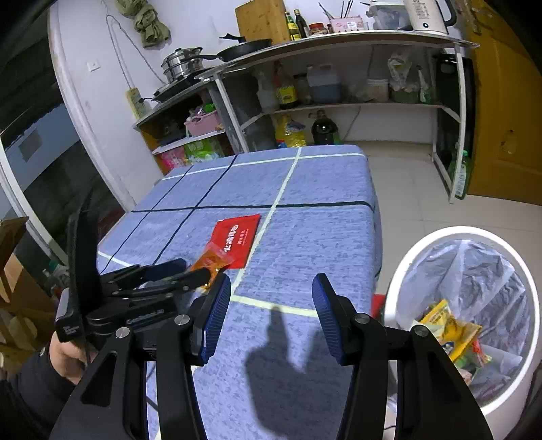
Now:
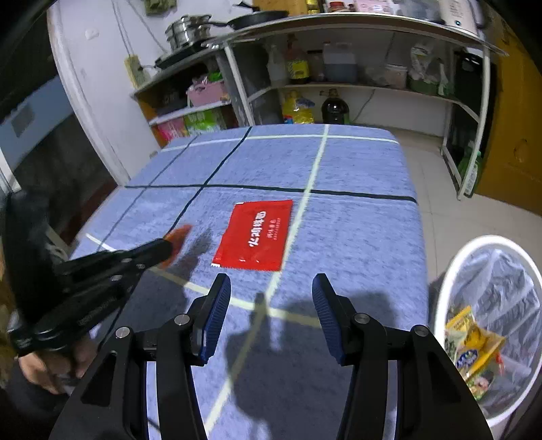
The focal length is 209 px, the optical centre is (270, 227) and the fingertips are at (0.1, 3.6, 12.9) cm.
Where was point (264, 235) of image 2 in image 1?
[235, 243]
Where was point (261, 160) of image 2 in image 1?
[240, 184]
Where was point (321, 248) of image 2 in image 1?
[278, 250]
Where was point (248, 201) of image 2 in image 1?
[227, 218]
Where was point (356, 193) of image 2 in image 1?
[314, 203]
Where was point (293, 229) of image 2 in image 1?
[258, 237]
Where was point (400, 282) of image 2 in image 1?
[342, 272]
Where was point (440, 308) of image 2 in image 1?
[390, 294]
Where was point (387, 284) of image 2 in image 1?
[330, 274]
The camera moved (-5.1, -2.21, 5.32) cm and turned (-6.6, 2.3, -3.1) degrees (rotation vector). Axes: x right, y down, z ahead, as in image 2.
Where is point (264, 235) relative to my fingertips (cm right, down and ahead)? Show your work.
In image 1: (235, 243)
Lens distortion: small
Corrected for the turn = (235, 243) rotated by (6.6, -2.3, 3.1) degrees = (226, 217)
Parallax in x = 226 - 264 = -38 px
Pixels from centre = 226 - 270 = -44 px
Depth = (focal length * move right - pixels from centre * move ahead) / parallax = (209 * (-5.1) - (-44) * 5.32) / (-38) = (-1065.9 - (-234.08)) / (-38) = -831.82 / (-38) = 21.9 cm
Right of the camera = (x - centre x) * depth / focal length = (264 - 270) * 21.9 / 209 = -0.6 cm
Down from the camera = (y - centre y) * depth / focal length = (235 - 227) * 21.9 / 209 = 0.8 cm
Offset = (right, down, depth) - fingertips = (-0.6, 0.8, 21.9) - (0.1, 3.6, 12.9) = (-0.7, -2.8, 9.0) cm
Between the fingers? no
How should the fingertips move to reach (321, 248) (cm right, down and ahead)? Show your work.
In image 1: (278, 250)
Lens distortion: small
Corrected for the turn = (278, 250) rotated by (6.6, -2.3, 3.1) degrees = (269, 226)
Parallax in x = 269 - 321 = -52 px
Pixels from centre = 269 - 270 = -1 px
Depth = (focal length * move right - pixels from centre * move ahead) / parallax = (209 * (-5.1) - (-1) * 5.32) / (-52) = (-1065.9 - (-5.32)) / (-52) = -1060.58 / (-52) = 20.4 cm
Right of the camera = (x - centre x) * depth / focal length = (321 - 270) * 20.4 / 209 = 5.0 cm
Down from the camera = (y - centre y) * depth / focal length = (248 - 227) * 20.4 / 209 = 2.0 cm
Offset = (right, down, depth) - fingertips = (5.0, 2.0, 20.4) - (0.1, 3.6, 12.9) = (4.9, -1.6, 7.5) cm
Between the fingers? no
